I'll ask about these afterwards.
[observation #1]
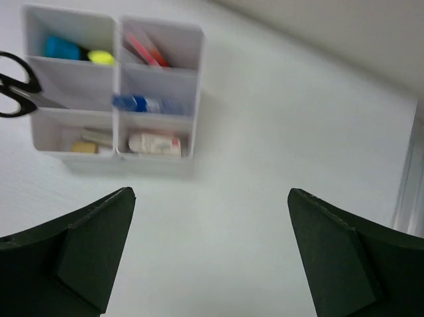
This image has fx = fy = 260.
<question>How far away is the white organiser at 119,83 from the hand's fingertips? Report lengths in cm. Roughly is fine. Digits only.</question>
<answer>21</answer>
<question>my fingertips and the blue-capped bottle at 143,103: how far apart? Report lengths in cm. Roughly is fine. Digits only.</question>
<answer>21</answer>
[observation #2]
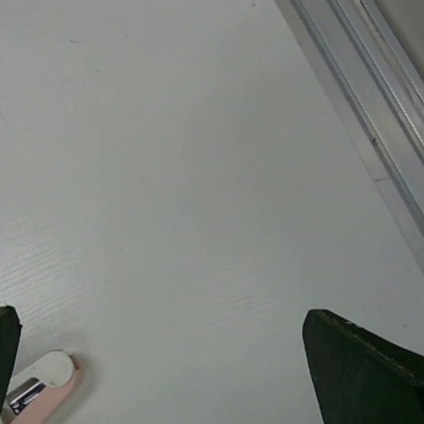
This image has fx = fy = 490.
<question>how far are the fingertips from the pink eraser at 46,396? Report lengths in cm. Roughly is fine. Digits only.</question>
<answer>23</answer>
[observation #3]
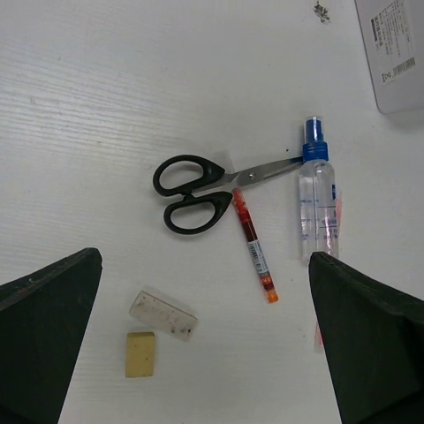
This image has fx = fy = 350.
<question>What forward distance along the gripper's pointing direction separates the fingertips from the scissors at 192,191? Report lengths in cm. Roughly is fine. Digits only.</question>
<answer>11</answer>
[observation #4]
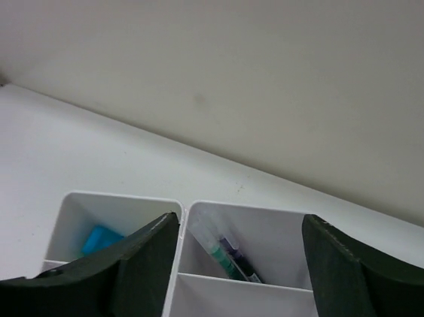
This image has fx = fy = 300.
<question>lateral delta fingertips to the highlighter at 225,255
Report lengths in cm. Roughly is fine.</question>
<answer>left 1</answer>
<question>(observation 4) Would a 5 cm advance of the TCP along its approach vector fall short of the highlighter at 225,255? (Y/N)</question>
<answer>N</answer>
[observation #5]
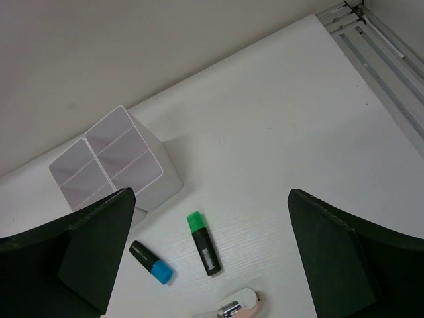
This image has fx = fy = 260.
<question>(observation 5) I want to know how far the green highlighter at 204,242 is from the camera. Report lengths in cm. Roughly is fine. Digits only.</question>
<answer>42</answer>
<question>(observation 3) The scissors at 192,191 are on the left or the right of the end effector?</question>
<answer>left</answer>
